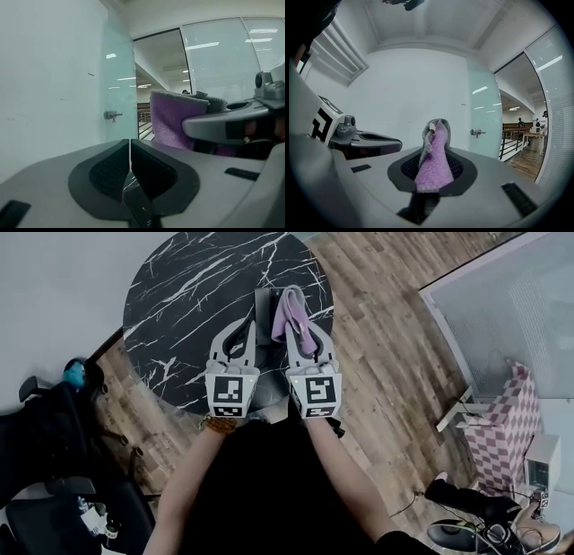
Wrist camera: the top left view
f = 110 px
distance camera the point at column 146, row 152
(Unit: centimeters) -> It's about 9.0 cm away.
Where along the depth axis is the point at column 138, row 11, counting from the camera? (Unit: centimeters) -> The depth is 157.0 cm.
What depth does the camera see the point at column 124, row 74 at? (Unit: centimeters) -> I'd estimate 143.2 cm.
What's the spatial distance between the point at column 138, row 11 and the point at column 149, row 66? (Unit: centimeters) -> Straight line: 135.6 cm.
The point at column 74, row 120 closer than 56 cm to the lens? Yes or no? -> no
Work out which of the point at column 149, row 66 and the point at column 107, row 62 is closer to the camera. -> The point at column 107, row 62.
